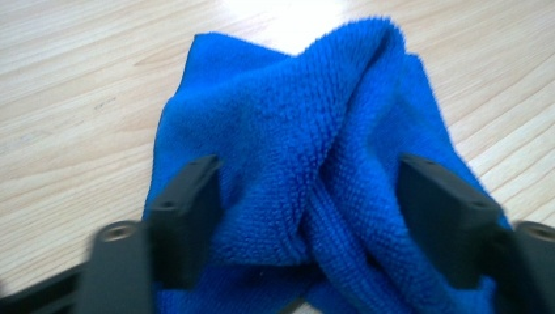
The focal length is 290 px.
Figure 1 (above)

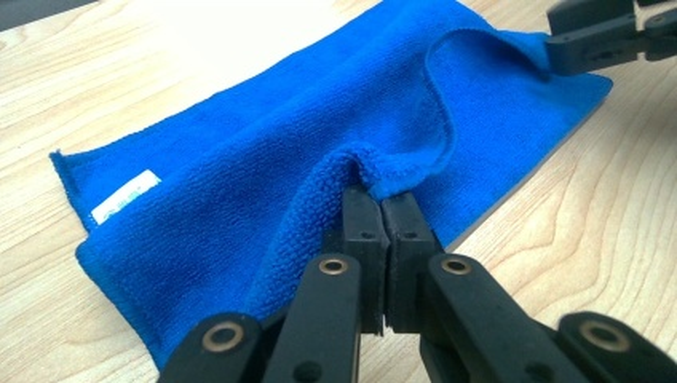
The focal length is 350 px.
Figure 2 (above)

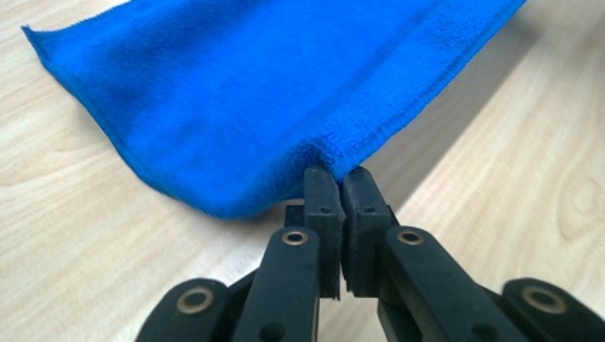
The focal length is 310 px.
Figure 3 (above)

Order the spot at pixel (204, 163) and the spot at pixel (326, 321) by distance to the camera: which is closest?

The spot at pixel (326, 321)

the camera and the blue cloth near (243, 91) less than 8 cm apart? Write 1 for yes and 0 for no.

0

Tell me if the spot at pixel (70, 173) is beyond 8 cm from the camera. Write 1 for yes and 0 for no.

1

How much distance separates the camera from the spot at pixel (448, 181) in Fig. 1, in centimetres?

Around 7.3 cm

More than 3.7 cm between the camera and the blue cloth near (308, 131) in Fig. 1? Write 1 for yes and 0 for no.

1

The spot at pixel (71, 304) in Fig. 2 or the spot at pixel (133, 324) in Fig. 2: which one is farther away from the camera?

The spot at pixel (71, 304) in Fig. 2

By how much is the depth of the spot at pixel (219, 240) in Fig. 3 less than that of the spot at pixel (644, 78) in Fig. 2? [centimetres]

9.7 cm

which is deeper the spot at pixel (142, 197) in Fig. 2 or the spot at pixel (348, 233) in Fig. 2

The spot at pixel (142, 197) in Fig. 2

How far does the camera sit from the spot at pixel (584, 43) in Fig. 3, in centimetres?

Around 22.8 cm

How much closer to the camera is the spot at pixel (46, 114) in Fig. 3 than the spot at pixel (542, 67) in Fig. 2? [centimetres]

4.6 cm

